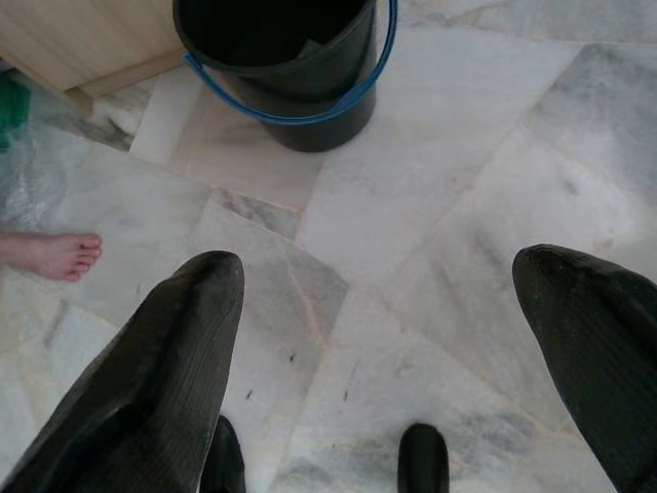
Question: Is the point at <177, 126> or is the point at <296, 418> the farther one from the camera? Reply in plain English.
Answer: In this photo, of the point at <177, 126> and the point at <296, 418>, the more distant one is the point at <177, 126>.

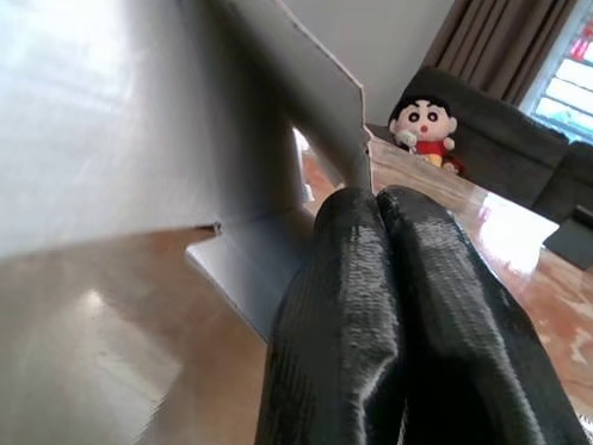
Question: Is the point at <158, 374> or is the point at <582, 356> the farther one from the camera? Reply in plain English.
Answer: In this photo, of the point at <158, 374> and the point at <582, 356>, the more distant one is the point at <582, 356>.

